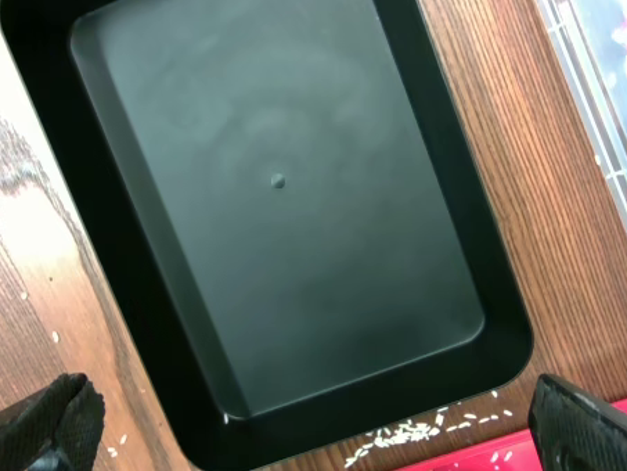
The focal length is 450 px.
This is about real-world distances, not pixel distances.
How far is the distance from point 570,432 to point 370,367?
0.19 metres

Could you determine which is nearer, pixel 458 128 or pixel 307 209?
pixel 458 128

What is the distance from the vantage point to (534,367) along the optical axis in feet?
0.85

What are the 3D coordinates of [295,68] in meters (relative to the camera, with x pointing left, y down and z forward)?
(0.010, -0.093, 0.250)

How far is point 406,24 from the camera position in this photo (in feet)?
0.76

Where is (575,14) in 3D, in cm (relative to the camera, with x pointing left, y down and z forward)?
(-13.8, -11.6, 23.4)

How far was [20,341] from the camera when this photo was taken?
0.28 meters

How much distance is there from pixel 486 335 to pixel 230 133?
18.6 cm

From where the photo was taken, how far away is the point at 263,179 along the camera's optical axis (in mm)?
256

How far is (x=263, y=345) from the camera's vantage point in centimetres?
26.6

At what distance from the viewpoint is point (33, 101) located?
8.71 inches

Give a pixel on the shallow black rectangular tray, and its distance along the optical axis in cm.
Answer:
[276,197], 25.7 cm

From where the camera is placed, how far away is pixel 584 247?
25.2 centimetres

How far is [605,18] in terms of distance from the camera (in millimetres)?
231

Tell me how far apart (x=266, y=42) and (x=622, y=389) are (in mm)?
287

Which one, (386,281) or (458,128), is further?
(386,281)

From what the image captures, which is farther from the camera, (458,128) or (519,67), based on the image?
(519,67)

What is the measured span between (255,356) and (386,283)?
89mm
